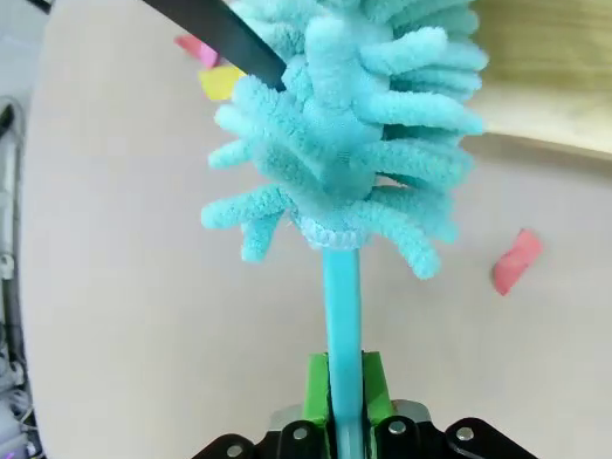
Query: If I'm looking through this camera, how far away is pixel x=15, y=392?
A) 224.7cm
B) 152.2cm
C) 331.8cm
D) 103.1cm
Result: B)
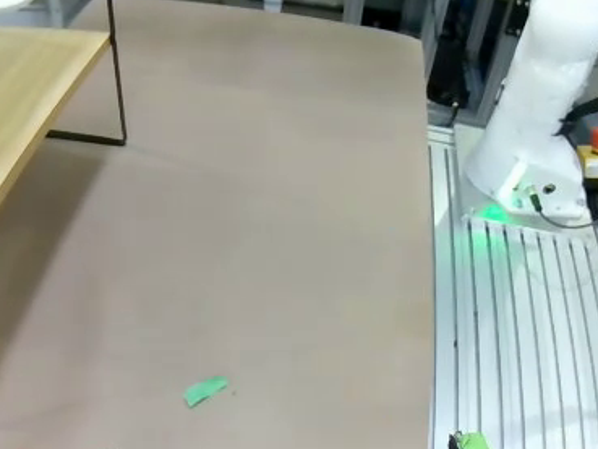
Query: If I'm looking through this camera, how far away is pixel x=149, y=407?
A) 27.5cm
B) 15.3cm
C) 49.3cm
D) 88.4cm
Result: C)
